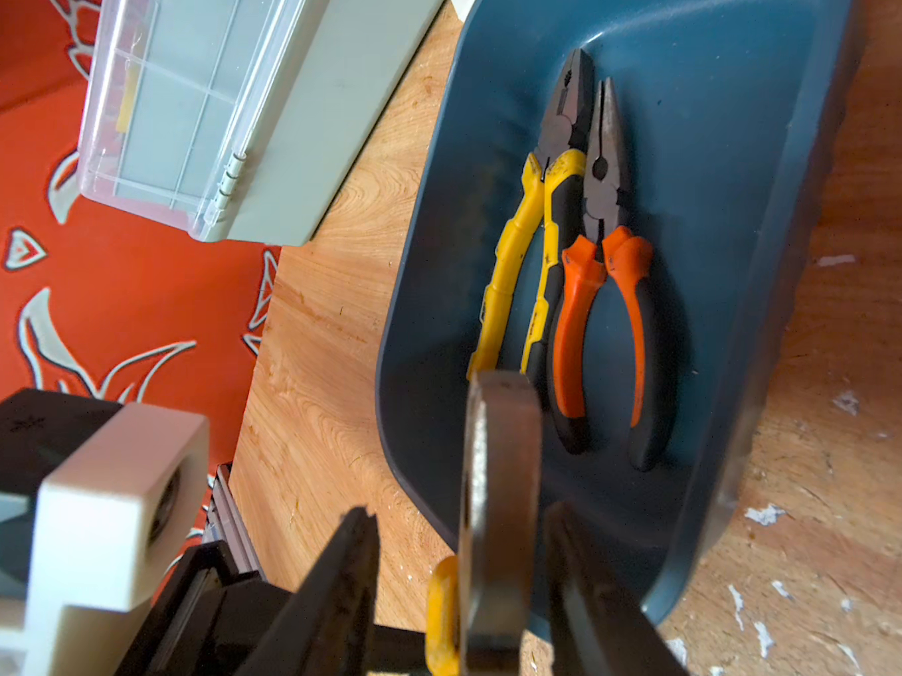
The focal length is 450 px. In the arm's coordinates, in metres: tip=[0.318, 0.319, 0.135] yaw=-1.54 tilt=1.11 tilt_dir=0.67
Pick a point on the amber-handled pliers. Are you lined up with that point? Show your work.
Amber-handled pliers: at (606, 246)
Where the gripper would land if it went straight down: (704, 496)
Gap right in the picture ≈ -0.018 m
Gap up in the picture ≈ 0.095 m
Picture right, in the arm's axes = (cos(yaw), sin(yaw)) = (cos(-1.54), sin(-1.54)) = (0.031, -1.000)
Picture up, in the arm's axes = (-sin(yaw), cos(yaw)) = (1.000, 0.031)
Move = gap right × picture right + gap up × picture up = -0.018 × (0.031, -1.000) + 0.095 × (1.000, 0.031) = (0.094, 0.021) m
Target = tip + move = (0.318, 0.319) + (0.094, 0.021) = (0.412, 0.340) m
Length of the move = √(0.094² + 0.021²) = 0.096 m
Lined up (within 0.02 m)? 0.096 ≥ 0.02, so no
